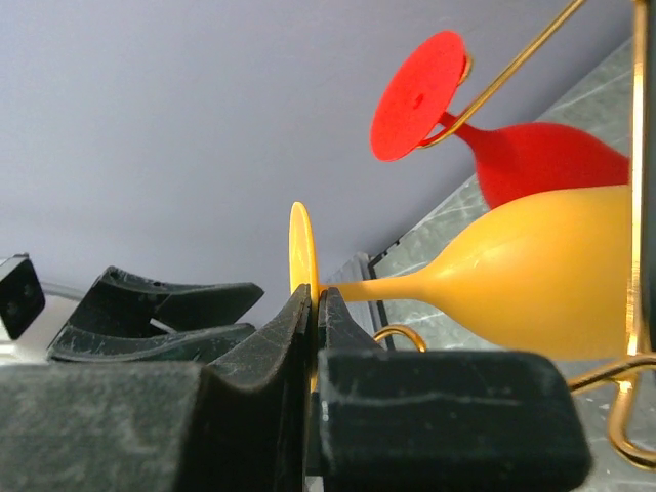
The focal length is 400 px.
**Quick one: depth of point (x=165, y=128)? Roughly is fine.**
474 millimetres

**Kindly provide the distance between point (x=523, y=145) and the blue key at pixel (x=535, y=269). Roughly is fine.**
Blue key not visible

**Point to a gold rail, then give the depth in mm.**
(x=638, y=205), 119 millimetres

